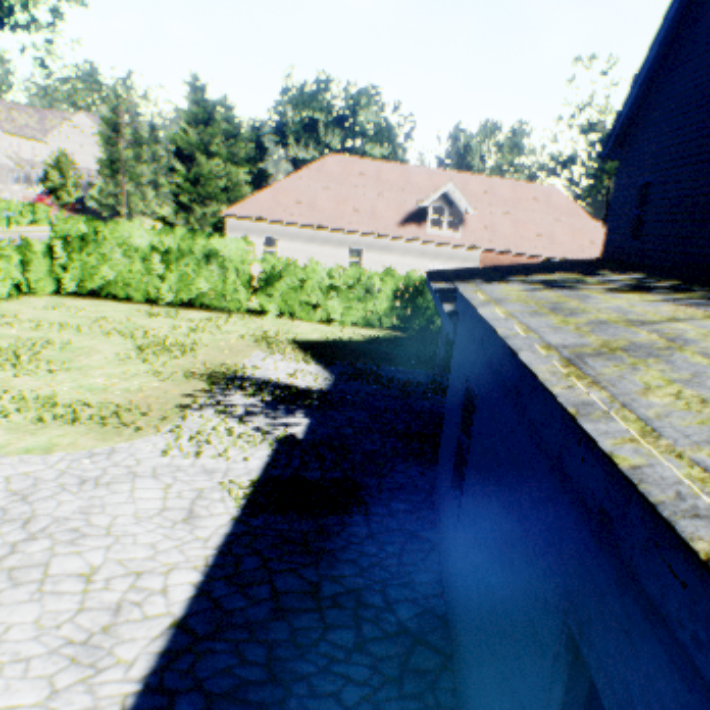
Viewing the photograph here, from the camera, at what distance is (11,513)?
8910 mm

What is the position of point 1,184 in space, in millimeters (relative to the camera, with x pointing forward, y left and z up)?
(88700, 42099, 19879)

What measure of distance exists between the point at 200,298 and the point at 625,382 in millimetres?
24299

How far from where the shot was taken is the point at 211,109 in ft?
134

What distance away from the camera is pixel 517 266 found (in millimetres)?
18479

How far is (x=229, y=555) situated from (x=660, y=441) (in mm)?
6746

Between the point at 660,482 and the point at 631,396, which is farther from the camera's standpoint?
the point at 631,396

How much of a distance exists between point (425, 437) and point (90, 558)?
723 centimetres

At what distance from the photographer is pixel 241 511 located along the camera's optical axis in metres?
9.42

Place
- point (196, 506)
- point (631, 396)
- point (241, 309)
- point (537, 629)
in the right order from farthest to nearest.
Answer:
point (241, 309) → point (196, 506) → point (537, 629) → point (631, 396)

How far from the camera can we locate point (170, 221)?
41501mm

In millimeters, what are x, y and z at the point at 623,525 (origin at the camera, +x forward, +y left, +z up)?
(2289, -1009, -640)

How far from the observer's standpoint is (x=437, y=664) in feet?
20.5

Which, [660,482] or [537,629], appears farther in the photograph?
[537,629]

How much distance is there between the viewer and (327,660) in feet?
20.4

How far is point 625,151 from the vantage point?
1816cm

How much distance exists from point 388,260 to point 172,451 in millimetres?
30111

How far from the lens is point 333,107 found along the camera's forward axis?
164ft

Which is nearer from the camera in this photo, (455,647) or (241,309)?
(455,647)

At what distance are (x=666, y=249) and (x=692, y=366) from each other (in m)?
12.3

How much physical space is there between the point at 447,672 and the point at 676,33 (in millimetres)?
15699

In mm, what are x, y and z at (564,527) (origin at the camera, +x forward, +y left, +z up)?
(3199, -1087, -897)

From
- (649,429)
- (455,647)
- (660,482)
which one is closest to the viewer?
(660,482)
